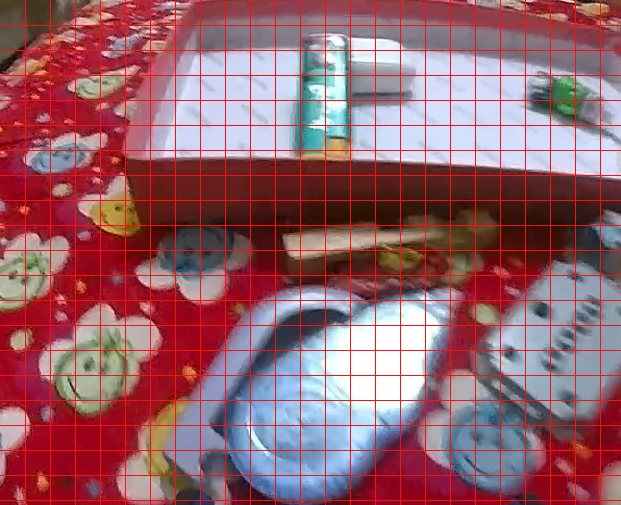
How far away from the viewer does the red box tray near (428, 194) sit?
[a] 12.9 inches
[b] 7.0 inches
b
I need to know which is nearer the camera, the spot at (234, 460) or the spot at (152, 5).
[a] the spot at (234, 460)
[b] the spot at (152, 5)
a
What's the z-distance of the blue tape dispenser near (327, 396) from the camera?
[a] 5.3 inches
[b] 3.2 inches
a
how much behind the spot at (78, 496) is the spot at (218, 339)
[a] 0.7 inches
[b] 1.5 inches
b
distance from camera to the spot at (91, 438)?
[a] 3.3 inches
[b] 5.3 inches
b
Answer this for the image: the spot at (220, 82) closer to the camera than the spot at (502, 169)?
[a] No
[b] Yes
a
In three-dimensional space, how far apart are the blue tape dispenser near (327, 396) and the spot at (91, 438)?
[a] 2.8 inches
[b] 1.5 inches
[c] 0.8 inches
a
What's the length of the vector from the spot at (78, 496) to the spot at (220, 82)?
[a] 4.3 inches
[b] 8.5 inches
b
